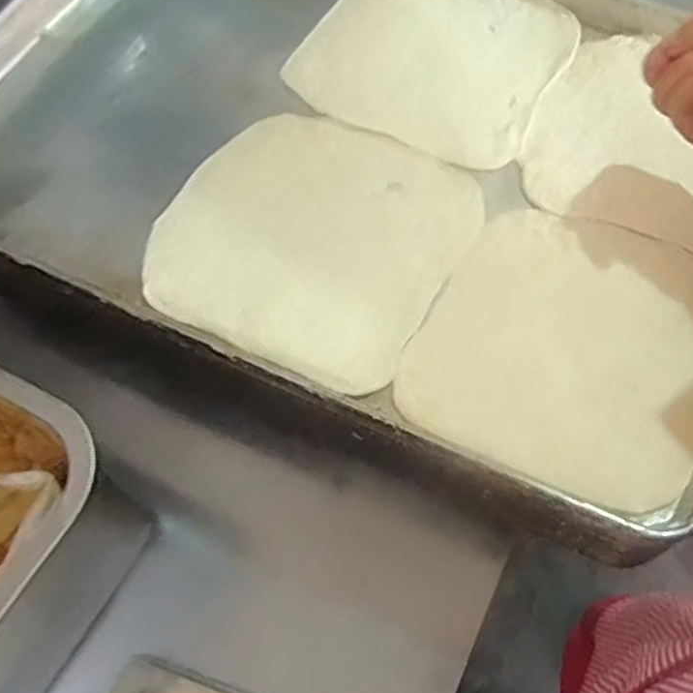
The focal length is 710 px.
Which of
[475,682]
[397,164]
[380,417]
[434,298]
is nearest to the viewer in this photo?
[380,417]

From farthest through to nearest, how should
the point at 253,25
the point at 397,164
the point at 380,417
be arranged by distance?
the point at 253,25, the point at 397,164, the point at 380,417

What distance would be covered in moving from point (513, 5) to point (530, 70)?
0.068 metres

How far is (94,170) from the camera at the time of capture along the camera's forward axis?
57.2 cm

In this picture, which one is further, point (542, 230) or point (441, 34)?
point (441, 34)

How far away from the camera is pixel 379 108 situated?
1.799 ft

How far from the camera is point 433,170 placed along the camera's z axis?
0.518 meters

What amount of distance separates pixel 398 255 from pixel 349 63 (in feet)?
0.595

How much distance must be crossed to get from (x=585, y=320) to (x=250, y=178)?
0.258 metres

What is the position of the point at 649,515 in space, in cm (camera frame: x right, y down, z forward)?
(18.2, 10.1, 38.9)

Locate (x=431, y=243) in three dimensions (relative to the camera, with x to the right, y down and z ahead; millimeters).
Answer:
(64, -70, 491)

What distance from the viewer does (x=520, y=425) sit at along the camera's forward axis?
42.8 cm

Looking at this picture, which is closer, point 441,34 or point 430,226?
point 430,226

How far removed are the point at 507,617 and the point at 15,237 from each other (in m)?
0.972

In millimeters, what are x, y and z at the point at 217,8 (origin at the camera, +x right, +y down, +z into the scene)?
(-94, -271, 615)

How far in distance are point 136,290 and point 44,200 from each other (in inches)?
4.41

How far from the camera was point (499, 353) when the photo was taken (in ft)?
1.479

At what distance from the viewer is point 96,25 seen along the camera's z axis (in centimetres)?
62.6

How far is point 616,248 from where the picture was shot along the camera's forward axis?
465mm

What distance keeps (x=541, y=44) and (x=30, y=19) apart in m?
0.400

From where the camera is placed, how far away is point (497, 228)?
1.598ft

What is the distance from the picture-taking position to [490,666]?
1.152 metres

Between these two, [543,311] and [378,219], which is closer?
[543,311]
